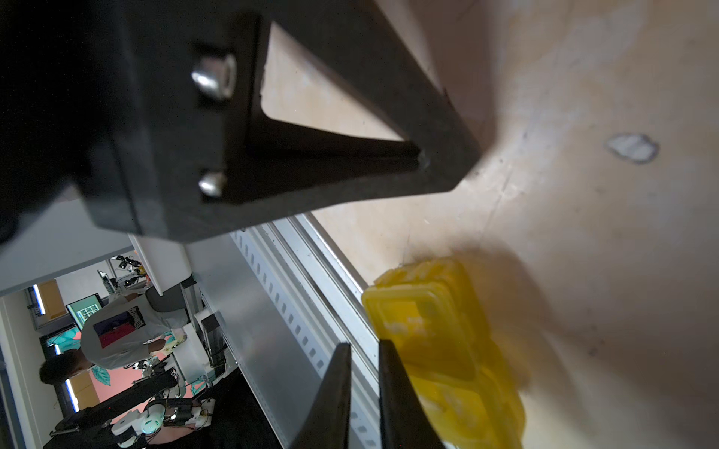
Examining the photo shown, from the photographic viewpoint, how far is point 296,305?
0.668 feet

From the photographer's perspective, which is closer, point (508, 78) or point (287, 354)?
point (508, 78)

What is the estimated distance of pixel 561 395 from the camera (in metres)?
0.082

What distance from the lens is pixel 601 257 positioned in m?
0.064

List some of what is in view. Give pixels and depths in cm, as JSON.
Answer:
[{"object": "metal rail", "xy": [296, 311], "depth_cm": 20.8}, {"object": "yellow pillbox", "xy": [439, 342], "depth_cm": 7.8}]

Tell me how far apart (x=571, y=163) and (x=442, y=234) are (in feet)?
0.139

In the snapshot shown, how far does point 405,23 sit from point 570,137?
0.056 m

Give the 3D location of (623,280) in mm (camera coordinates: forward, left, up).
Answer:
(62, -65, -14)

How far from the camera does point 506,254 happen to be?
80 millimetres

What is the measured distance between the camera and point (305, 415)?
29.4 cm

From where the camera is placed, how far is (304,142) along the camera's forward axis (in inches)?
2.88

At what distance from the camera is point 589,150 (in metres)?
0.059

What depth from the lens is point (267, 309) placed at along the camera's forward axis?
26.1cm

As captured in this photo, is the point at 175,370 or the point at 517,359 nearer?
the point at 517,359

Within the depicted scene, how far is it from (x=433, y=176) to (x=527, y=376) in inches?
2.93

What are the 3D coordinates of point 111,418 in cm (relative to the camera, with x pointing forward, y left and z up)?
(61.9, 61.5, -45.3)

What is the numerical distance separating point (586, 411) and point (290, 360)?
251 mm

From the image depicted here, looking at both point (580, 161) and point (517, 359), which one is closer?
point (580, 161)
